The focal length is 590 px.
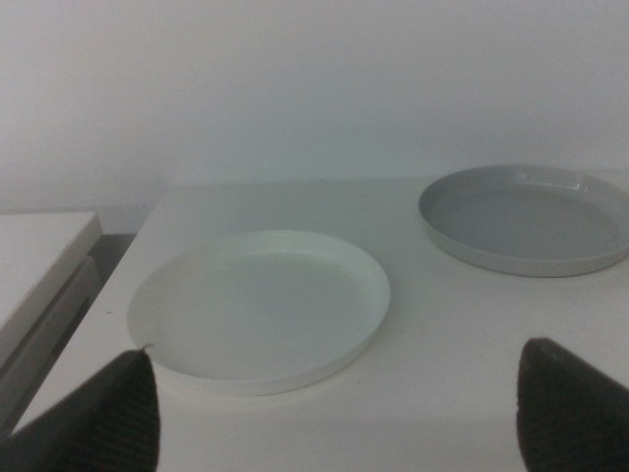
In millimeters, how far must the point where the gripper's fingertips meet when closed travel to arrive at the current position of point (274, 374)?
261

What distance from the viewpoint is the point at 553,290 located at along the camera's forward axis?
43.4 centimetres

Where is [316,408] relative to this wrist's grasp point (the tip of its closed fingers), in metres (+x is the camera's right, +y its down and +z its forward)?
(-0.005, 0.072, 0.229)

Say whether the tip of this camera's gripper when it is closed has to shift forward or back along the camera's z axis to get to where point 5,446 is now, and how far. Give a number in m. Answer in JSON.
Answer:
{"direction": "back", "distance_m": 0.036}

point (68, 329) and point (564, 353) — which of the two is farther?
point (68, 329)

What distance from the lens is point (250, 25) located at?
57.2cm

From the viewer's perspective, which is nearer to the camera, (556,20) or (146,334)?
(146,334)

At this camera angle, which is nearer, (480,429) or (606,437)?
(606,437)

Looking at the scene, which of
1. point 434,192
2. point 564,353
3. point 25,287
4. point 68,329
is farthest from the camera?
point 434,192

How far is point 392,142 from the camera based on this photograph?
625 mm

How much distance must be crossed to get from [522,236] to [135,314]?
32.0cm

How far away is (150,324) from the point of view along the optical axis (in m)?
0.416

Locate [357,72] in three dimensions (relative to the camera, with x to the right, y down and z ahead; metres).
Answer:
(0.042, -0.162, 0.590)

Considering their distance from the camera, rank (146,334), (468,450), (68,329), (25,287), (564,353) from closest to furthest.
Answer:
(564,353) → (468,450) → (146,334) → (25,287) → (68,329)

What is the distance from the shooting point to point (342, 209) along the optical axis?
576 millimetres

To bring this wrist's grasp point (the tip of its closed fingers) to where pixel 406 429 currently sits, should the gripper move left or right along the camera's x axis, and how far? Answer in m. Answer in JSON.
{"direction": "right", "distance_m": 0.045}

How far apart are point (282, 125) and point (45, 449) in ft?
1.826

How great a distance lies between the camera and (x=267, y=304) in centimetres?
43.9

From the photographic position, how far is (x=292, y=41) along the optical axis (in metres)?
0.577

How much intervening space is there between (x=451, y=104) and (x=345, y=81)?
110 millimetres

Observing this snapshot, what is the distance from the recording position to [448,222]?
539 mm

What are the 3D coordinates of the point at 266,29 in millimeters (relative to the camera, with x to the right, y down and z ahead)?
(-46, -198, 573)

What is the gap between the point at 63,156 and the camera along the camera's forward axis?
643 mm

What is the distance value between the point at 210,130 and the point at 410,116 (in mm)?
209

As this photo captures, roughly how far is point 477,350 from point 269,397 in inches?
5.38

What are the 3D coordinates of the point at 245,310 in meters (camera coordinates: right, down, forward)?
(-0.050, 0.054, 0.436)

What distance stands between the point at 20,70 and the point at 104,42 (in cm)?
9.3
